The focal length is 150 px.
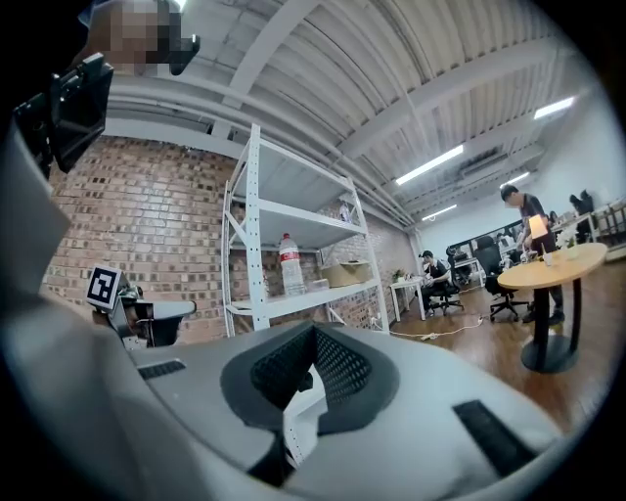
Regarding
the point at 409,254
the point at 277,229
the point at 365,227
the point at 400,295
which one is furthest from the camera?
the point at 409,254

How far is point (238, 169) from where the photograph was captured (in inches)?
35.70

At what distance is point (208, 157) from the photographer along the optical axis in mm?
1068

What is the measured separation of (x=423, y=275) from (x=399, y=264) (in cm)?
97.3

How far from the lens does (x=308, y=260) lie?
1.516 m

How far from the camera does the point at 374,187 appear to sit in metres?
2.900

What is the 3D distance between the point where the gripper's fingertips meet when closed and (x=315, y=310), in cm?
138.6

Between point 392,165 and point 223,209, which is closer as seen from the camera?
point 223,209

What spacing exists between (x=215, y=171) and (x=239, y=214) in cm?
47.3

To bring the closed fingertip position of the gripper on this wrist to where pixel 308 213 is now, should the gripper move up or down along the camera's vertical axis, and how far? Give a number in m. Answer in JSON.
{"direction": "up", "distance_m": 0.228}

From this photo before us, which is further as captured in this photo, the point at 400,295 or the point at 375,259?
the point at 400,295

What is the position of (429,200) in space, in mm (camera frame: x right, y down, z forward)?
(3295, -1357, 3487)

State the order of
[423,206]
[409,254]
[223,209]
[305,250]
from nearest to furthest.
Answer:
[223,209] → [305,250] → [423,206] → [409,254]

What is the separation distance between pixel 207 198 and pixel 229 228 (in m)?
0.320

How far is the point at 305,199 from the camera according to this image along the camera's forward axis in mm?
1366

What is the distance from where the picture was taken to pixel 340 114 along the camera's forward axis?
1496 millimetres

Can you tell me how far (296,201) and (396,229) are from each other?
4287 millimetres

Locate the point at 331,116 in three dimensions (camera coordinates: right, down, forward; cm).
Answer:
(21.3, -166.9, 151.8)

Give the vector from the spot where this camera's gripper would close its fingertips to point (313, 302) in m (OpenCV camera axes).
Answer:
(0.003, 0.182, 0.499)

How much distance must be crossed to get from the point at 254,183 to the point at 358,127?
78.26 inches

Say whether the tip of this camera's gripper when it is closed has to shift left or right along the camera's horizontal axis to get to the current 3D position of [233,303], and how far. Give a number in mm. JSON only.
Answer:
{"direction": "left", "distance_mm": 502}

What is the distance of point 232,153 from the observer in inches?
48.98

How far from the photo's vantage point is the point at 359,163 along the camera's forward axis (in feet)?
7.880

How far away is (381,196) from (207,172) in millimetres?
3293

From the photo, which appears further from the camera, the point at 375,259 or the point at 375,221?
the point at 375,221

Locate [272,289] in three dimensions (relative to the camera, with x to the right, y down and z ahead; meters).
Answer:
(-0.345, 0.341, 1.165)

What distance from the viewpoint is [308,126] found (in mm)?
1628
